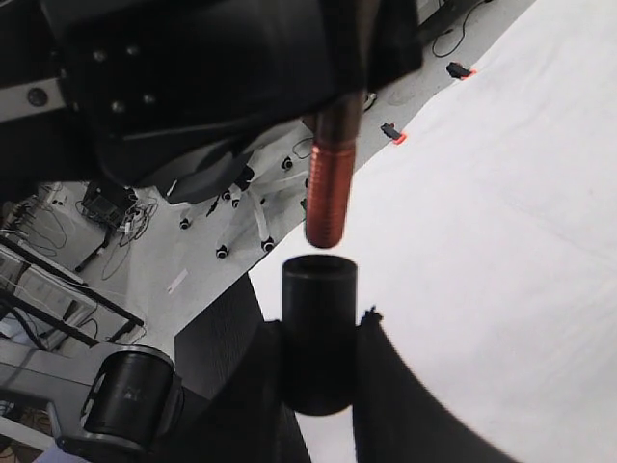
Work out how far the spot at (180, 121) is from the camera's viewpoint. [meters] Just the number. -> 0.113
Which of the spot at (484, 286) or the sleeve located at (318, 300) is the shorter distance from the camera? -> sleeve located at (318, 300)
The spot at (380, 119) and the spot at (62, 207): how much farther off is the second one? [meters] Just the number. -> 1.215
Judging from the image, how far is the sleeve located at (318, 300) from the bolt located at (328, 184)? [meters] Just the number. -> 0.028
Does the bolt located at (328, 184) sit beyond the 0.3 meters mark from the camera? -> no
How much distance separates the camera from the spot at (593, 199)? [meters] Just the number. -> 0.429
